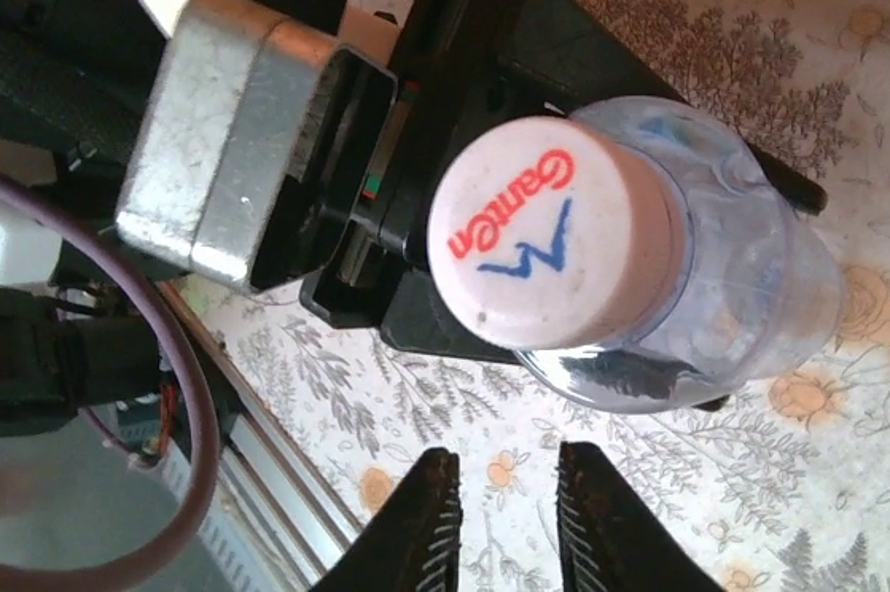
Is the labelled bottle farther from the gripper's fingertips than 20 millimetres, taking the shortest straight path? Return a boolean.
True
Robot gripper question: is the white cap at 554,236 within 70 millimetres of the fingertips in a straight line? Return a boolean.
True
